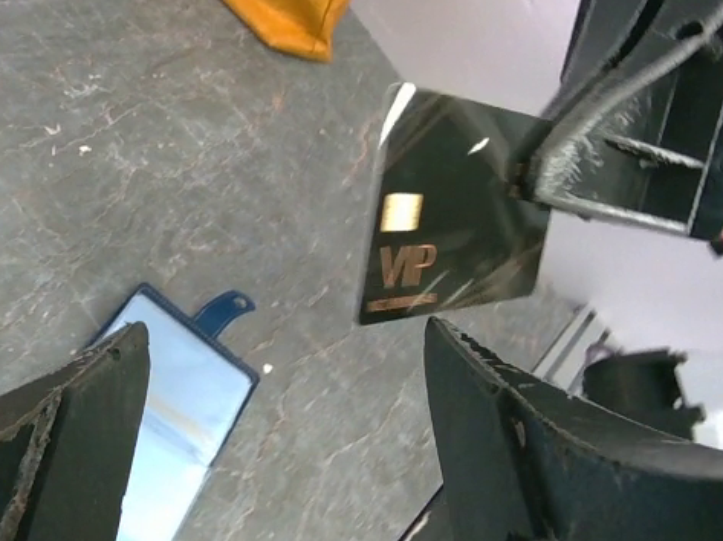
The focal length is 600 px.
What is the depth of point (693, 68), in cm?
20.2
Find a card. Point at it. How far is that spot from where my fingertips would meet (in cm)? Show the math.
Where the fingertips would meet: at (285, 340), depth ≈ 14.9 cm
Card: at (453, 222), depth ≈ 14.8 cm
Ahead = object depth - fingertip depth = 14.8 - 14.9 = -0.1 cm
Right of the fingertips ≈ 4.2 cm
Down from the fingertips ≈ -2.9 cm
Straight-line distance = √(ahead² + right² + down²) = √((-0.1)² + 4.2² + (-2.9)²) = 5.1 cm
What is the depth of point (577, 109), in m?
0.178
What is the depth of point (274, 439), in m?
0.399
